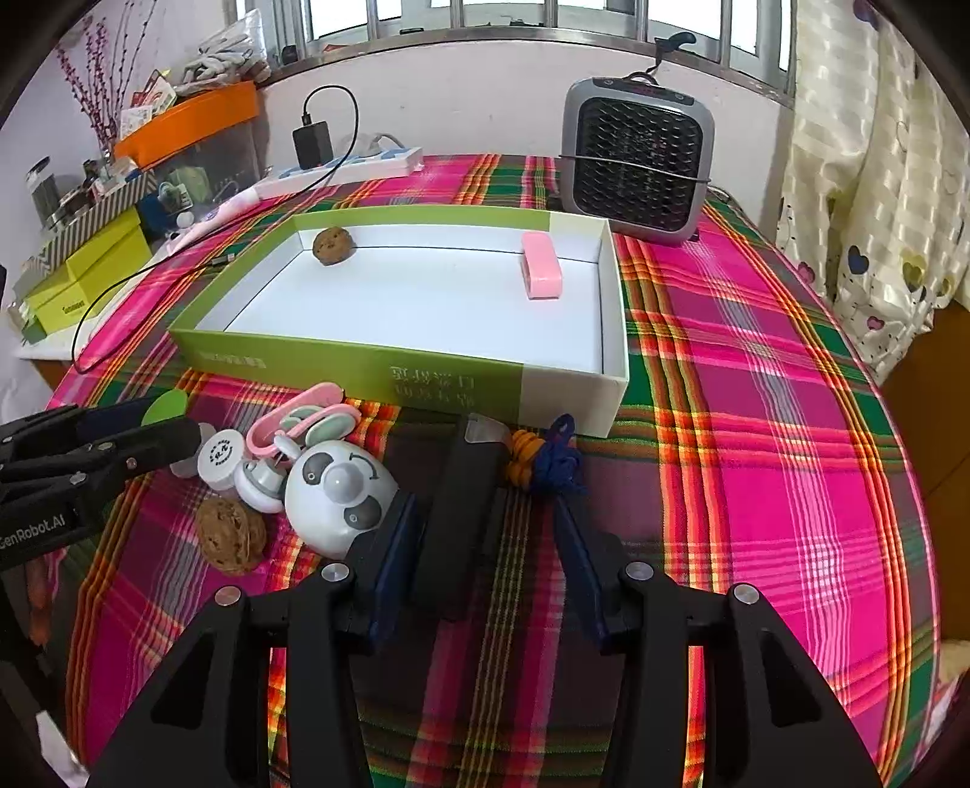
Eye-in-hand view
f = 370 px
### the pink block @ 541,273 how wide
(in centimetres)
2.0 cm or so.

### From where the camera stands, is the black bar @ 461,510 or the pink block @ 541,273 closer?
The black bar is nearer.

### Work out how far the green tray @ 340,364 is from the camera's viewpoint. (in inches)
Roughly 5.7 in.

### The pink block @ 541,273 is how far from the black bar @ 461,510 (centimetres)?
My estimate is 13.9 cm.

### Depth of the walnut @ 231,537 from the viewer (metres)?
Looks like 0.100 m.

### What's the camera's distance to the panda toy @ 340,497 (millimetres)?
Close to 113 mm.

